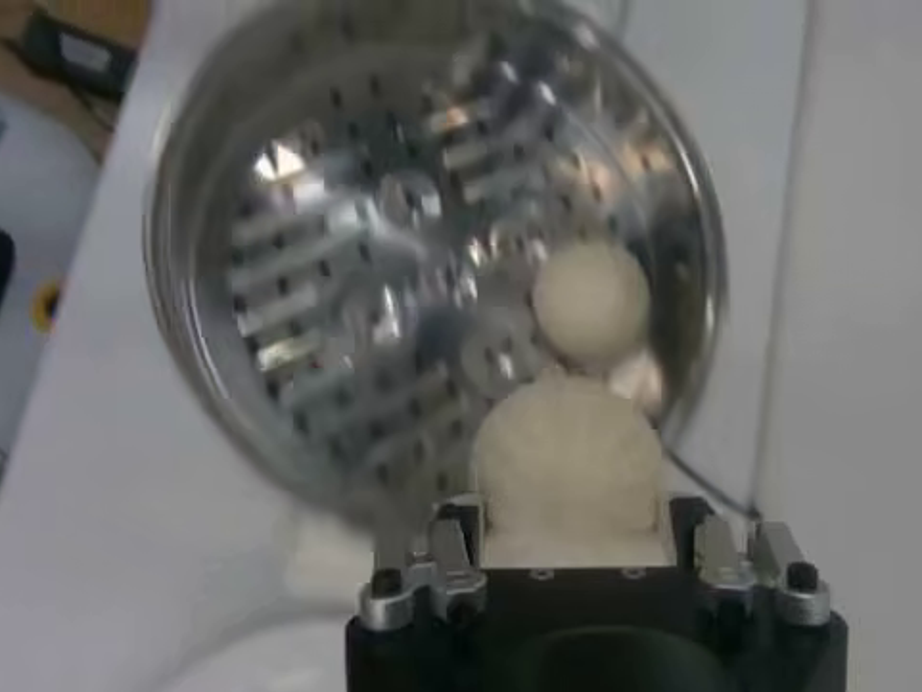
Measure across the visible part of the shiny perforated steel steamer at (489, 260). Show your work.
True size ~ 28.6 cm
Edges: (146, 260), (723, 260)
Apparent size = 723 - 146 = 577 px
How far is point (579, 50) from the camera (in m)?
0.36
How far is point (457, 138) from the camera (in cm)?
39.2
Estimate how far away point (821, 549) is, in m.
0.58
